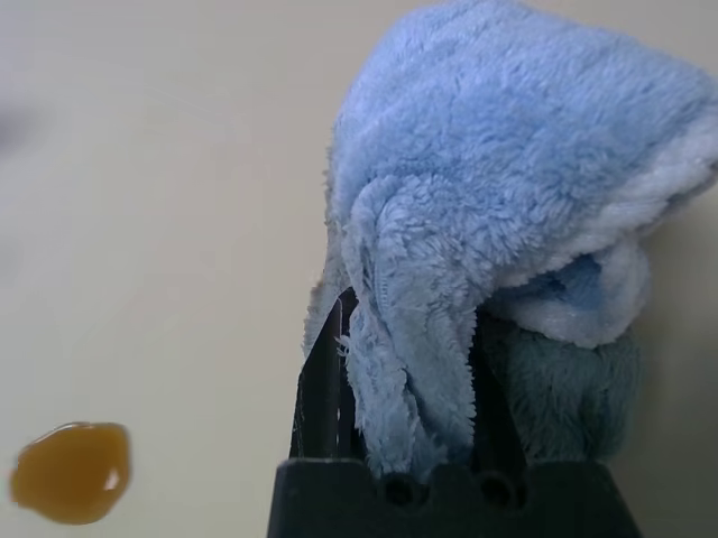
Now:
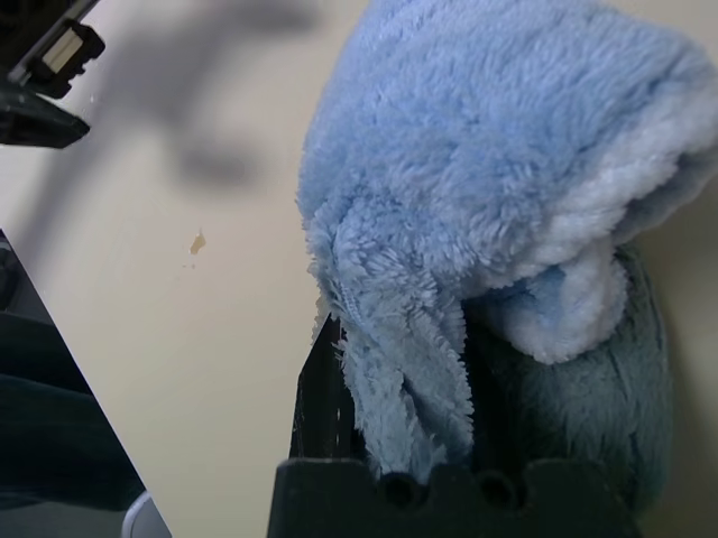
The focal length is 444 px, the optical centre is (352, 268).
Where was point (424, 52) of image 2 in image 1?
moved
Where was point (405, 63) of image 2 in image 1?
moved
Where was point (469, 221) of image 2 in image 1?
moved
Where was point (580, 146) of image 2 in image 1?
moved
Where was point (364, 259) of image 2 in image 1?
moved
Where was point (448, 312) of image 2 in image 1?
moved
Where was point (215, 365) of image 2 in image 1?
out of view
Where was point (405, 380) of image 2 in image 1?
moved
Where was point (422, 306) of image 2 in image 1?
moved
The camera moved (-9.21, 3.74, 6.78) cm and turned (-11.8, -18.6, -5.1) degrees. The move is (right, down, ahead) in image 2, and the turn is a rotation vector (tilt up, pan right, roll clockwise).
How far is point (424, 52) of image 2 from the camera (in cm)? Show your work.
Match in image 1: it moved, so can't triangulate
Depth ≈ 6.7 cm
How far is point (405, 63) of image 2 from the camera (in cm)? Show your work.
Match in image 1: it moved, so can't triangulate
Depth ≈ 6.8 cm
